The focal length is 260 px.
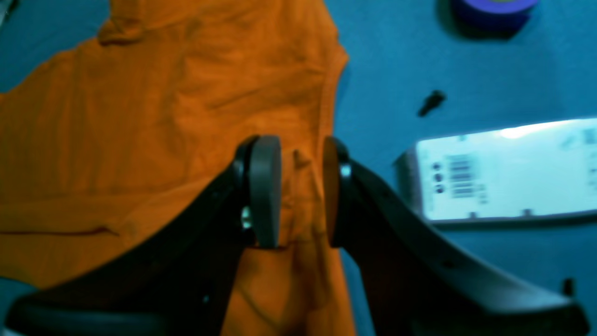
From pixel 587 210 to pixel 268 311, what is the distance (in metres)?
0.18

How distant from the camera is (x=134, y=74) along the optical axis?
23.4cm

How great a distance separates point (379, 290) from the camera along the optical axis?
0.08 m

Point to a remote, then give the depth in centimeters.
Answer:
(503, 171), 13.1 centimeters

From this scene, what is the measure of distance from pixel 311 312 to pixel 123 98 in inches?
9.60

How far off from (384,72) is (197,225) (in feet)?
0.50

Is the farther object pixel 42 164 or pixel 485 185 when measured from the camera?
pixel 42 164

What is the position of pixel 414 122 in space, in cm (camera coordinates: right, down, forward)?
(7.3, -2.9, 16.1)

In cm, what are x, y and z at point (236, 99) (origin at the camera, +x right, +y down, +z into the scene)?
(-4.8, -5.3, 19.8)

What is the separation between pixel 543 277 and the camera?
13.6cm

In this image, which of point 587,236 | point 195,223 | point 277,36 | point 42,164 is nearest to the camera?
point 195,223

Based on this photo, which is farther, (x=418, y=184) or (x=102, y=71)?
(x=102, y=71)

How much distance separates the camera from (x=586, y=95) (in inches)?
5.35

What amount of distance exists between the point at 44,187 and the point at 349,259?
30.8 centimetres

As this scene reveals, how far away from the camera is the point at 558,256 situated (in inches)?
5.31

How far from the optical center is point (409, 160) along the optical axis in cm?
15.0

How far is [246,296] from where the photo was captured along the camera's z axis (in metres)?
0.18

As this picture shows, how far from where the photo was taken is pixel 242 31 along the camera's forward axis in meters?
0.20
